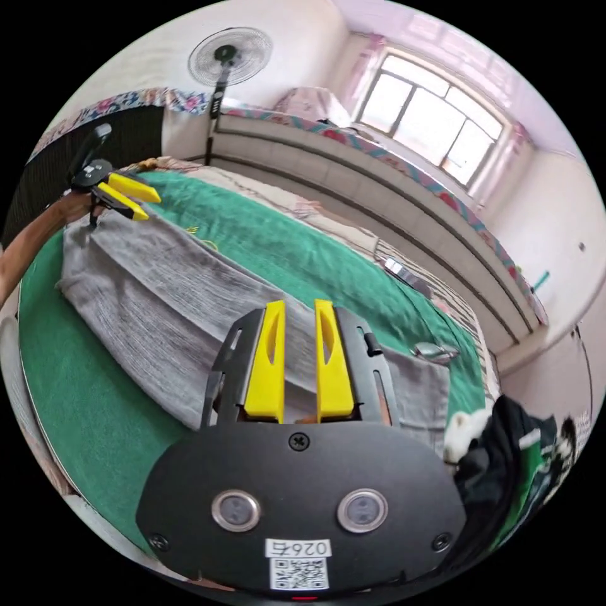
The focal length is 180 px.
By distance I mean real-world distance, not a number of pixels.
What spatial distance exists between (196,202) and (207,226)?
0.490 feet

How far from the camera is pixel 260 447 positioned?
4.3 cm

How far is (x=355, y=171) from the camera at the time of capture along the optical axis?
1004 millimetres

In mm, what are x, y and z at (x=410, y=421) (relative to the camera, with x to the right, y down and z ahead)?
(192, 209, 251)

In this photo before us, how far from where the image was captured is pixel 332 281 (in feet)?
1.304

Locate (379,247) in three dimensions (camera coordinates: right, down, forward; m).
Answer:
(0.274, -0.224, 0.610)

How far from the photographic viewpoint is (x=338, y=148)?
3.054 feet

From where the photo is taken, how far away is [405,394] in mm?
278

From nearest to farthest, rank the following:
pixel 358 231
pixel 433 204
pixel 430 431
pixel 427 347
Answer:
1. pixel 430 431
2. pixel 427 347
3. pixel 358 231
4. pixel 433 204

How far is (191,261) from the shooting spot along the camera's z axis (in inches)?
11.91

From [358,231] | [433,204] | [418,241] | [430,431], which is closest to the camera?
[430,431]

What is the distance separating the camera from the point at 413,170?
0.837 meters

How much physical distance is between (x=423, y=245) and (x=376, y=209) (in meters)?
0.459

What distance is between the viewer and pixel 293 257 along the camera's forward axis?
1.330ft

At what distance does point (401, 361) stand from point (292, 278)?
0.918 ft

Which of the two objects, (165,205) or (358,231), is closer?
(165,205)

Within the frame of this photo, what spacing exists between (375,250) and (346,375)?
2.003ft

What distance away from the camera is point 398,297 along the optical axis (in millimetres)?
430

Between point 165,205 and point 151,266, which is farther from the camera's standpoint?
point 165,205

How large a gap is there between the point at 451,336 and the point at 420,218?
103.0cm

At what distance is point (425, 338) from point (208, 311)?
48.2 cm

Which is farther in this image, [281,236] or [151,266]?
[281,236]

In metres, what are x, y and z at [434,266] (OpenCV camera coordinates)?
(1.046, -0.327, 1.196)
